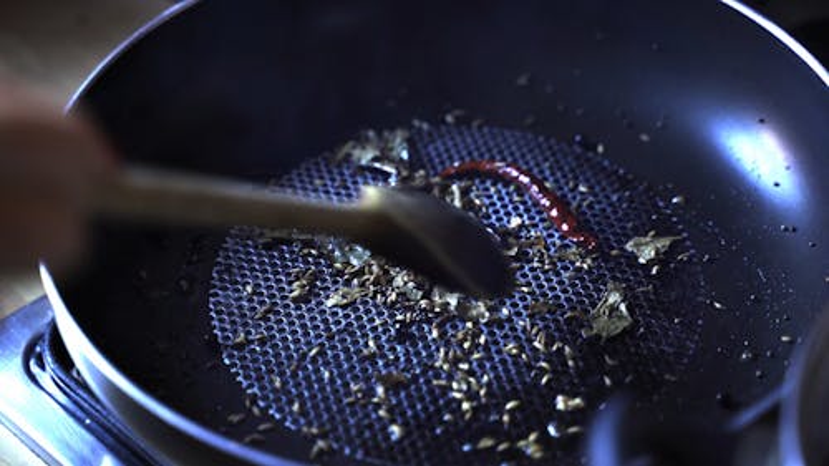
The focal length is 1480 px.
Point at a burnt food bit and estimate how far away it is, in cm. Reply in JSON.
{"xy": [650, 246], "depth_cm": 59.5}
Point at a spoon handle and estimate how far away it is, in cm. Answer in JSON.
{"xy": [218, 203], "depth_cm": 46.8}
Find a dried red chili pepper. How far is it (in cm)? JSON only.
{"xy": [533, 191], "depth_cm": 61.7}
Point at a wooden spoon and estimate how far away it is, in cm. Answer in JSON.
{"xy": [353, 221], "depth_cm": 50.6}
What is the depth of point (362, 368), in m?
0.56
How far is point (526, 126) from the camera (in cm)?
65.7
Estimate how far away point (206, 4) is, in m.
0.63
